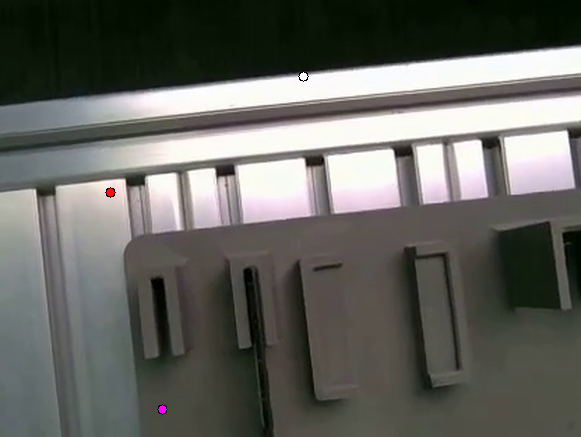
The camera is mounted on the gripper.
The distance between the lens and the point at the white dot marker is 25.1 centimeters.
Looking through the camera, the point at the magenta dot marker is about 22.4 centimeters away.
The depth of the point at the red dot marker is 23.7 centimeters.
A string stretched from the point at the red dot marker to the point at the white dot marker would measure 9.8 centimeters.
